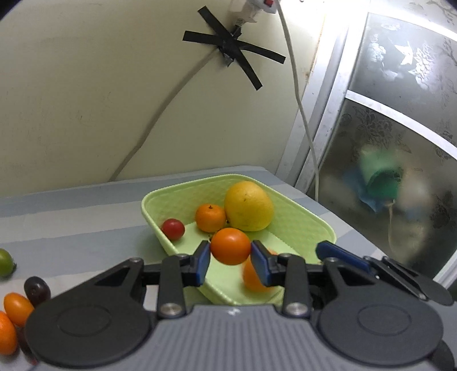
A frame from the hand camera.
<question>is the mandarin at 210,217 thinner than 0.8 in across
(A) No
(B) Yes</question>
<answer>(A)</answer>
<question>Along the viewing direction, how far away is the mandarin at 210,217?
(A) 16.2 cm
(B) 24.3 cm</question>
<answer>(B)</answer>
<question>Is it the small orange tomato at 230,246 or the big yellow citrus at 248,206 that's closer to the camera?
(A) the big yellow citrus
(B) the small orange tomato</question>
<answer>(B)</answer>
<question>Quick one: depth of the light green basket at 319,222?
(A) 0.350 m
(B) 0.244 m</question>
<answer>(B)</answer>
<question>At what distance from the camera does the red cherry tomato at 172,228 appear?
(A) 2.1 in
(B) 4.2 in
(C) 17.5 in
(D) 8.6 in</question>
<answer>(D)</answer>
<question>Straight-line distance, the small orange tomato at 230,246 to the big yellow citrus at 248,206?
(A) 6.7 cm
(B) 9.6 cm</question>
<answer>(B)</answer>
